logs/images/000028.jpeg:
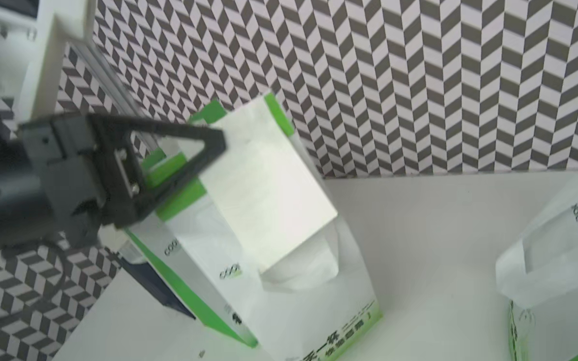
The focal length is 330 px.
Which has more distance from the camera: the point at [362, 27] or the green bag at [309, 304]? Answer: point at [362, 27]
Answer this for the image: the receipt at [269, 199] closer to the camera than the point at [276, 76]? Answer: Yes.
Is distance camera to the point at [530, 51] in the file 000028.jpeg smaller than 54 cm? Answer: Yes.
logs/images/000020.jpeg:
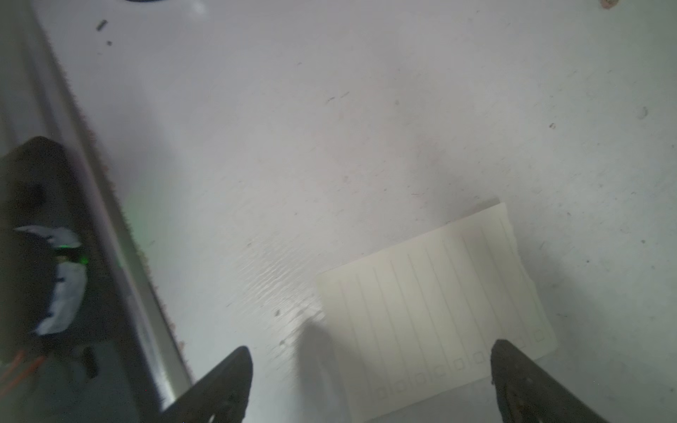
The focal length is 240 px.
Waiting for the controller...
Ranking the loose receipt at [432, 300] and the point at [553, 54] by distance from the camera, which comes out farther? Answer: point at [553, 54]
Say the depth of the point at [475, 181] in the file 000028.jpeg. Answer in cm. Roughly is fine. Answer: 54
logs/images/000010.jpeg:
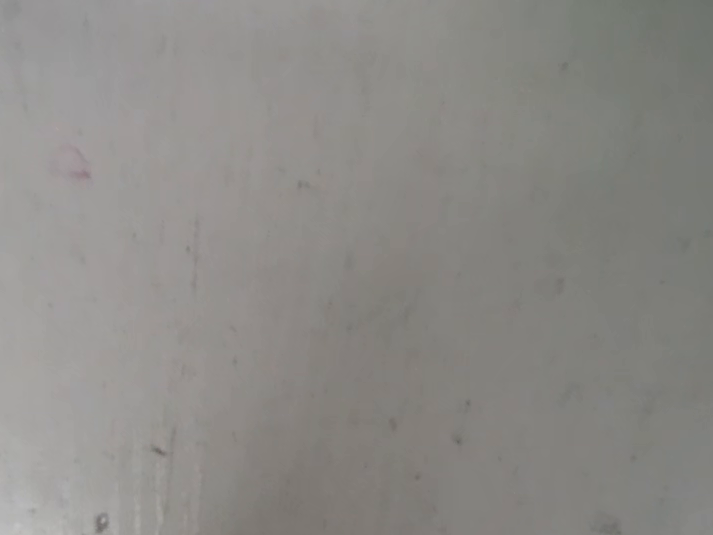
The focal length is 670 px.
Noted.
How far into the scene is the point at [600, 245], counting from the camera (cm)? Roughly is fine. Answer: 10
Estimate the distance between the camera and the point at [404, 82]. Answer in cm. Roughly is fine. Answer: 9
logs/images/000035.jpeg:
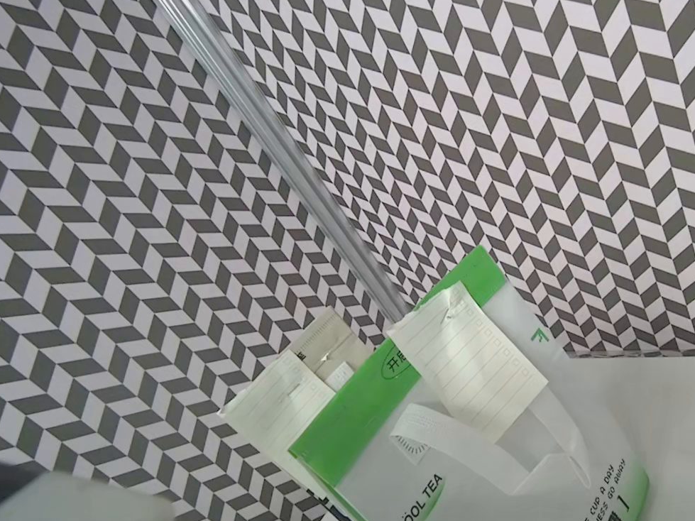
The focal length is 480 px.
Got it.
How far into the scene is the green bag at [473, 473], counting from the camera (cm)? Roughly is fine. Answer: 30
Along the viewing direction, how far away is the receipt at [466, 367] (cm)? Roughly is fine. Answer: 32
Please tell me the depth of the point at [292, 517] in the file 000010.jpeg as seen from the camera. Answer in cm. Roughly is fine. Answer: 9
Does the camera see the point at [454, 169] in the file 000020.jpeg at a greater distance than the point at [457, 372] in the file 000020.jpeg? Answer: Yes.
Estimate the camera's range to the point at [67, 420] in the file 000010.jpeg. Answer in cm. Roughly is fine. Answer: 8
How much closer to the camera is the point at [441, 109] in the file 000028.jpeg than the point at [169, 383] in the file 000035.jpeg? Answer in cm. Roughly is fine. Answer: 14
